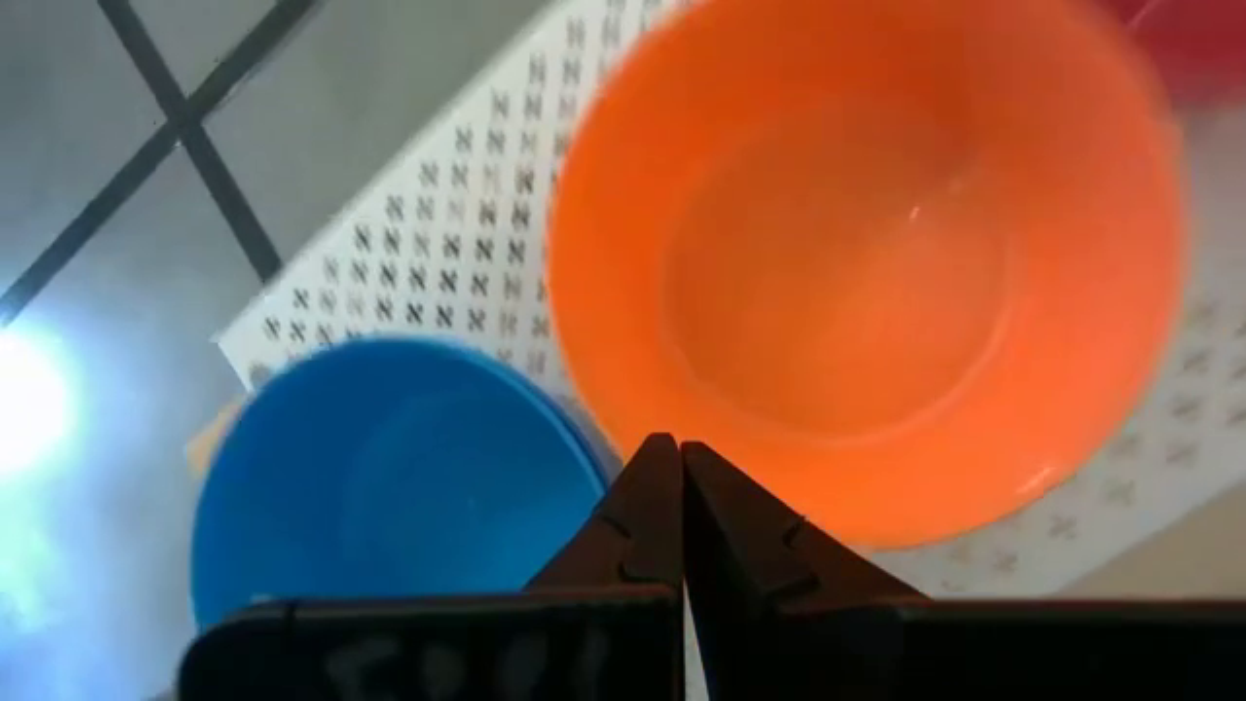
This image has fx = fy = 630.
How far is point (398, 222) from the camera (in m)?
0.207
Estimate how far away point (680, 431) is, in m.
0.157
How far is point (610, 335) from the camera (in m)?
0.154
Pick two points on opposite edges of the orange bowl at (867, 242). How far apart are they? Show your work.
Actual size ≈ 11.7 cm
Edge pixels: (549, 273), (1180, 273)
Apparent size = 1180 − 549 = 631 px
